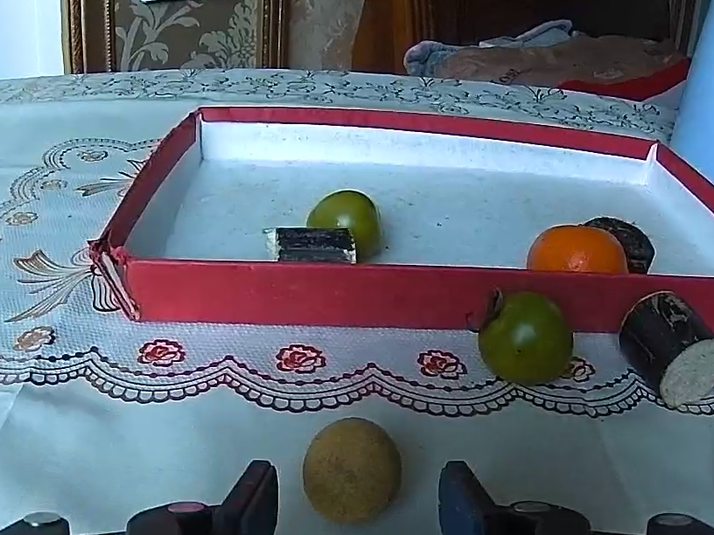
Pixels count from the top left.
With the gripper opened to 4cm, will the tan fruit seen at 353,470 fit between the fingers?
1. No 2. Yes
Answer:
2
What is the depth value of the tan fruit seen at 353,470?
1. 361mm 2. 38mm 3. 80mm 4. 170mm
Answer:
4
